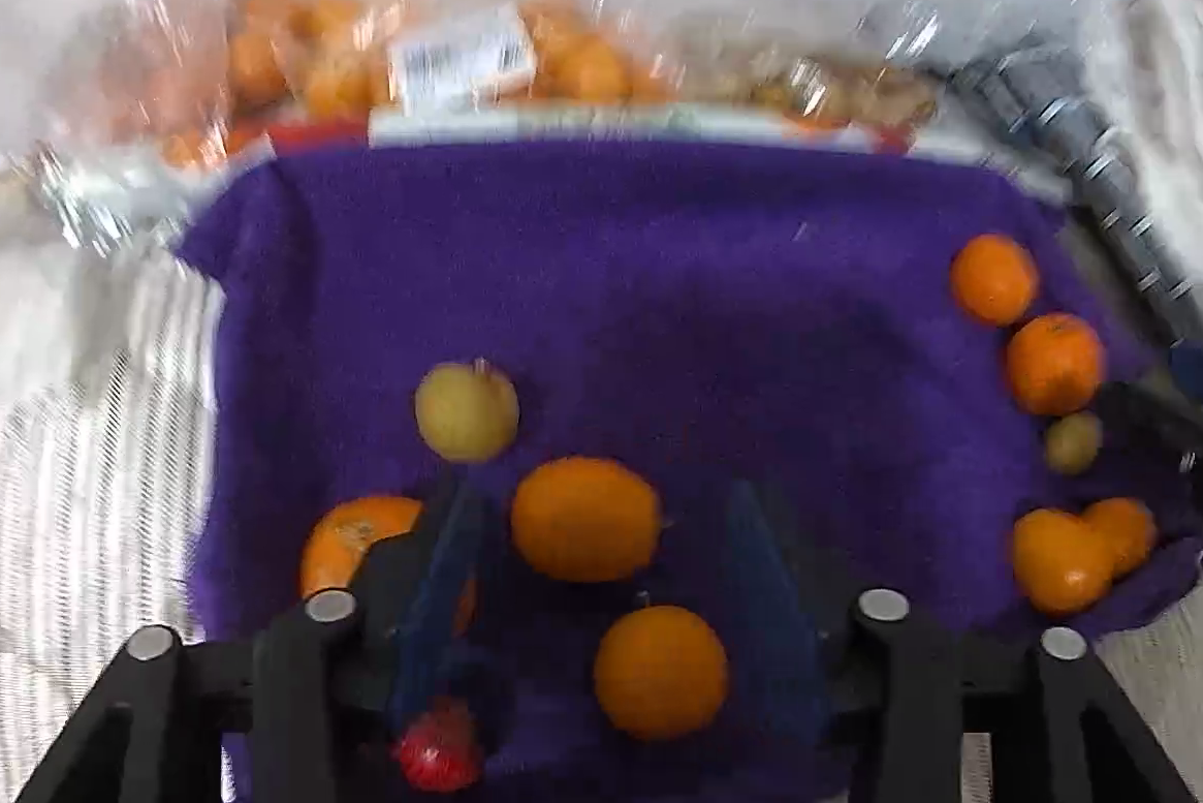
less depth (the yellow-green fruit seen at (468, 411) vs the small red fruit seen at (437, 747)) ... the small red fruit
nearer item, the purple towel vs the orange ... the orange
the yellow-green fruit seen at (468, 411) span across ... 1 inch
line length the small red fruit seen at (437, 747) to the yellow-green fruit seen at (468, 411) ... 3 inches
